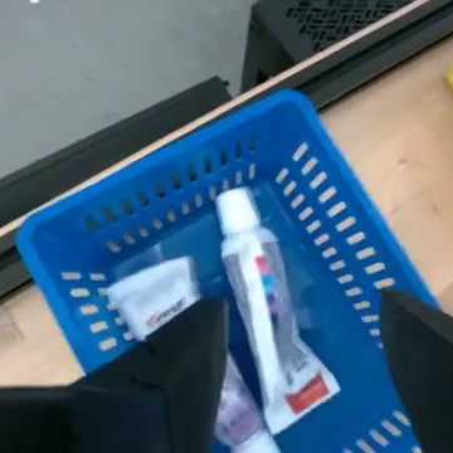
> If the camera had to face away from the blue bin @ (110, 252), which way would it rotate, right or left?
right
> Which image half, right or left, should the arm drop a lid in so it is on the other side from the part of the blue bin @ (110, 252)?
right
